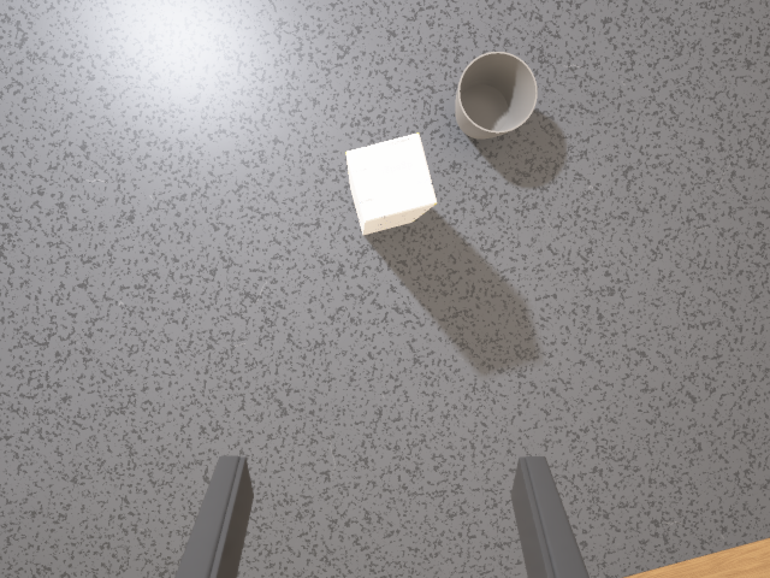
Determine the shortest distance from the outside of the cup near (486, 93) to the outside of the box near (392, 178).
4.9cm.
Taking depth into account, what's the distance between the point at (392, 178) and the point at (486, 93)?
17.1cm.
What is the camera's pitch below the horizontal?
86°.
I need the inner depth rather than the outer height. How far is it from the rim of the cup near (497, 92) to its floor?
4.6cm.
